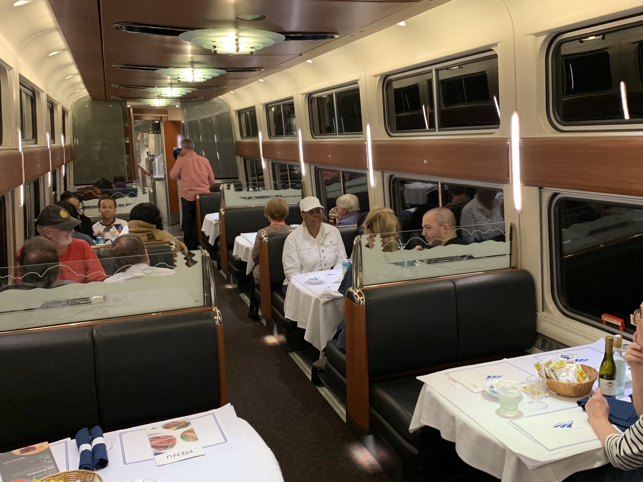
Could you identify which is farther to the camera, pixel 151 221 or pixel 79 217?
pixel 79 217

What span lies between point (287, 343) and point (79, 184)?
8.13 metres

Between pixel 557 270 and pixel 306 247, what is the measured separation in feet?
6.67

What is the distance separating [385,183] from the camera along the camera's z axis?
5580 millimetres

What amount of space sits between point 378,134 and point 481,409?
3.70m

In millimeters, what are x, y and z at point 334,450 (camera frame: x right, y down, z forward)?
(74, 1206, 3356)

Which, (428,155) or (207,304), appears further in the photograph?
(428,155)

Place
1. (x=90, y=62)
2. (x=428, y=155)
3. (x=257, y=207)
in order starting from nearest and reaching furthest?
(x=428, y=155)
(x=90, y=62)
(x=257, y=207)

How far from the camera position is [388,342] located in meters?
3.21

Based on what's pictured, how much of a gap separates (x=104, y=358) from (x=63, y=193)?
4.66 metres

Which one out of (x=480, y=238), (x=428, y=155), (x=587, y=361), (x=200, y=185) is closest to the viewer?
(x=587, y=361)

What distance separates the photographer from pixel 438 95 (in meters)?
4.69

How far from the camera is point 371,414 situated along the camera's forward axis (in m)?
3.29

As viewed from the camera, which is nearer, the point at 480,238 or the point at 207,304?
the point at 207,304

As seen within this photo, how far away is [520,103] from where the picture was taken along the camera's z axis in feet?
11.2

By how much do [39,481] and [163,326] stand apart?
1.03m

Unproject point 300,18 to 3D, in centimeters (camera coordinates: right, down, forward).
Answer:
(-14, -146, 381)

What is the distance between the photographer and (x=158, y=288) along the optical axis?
2.76 meters

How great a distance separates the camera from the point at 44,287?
103 inches

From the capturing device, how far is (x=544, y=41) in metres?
3.24

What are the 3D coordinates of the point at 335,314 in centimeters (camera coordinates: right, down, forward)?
(10, 50, 399)

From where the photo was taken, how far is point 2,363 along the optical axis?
245 cm

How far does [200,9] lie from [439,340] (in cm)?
239
